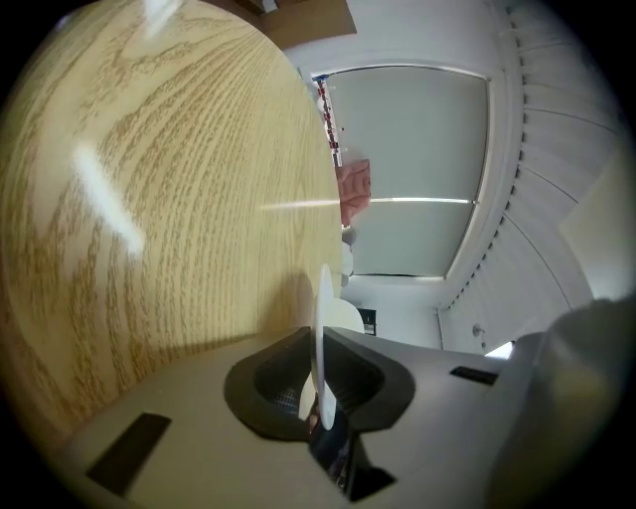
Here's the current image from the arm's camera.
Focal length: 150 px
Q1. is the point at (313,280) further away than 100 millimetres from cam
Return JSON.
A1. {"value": true}

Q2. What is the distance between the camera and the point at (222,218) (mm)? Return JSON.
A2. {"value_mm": 60}

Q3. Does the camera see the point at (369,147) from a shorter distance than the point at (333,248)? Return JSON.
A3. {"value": false}

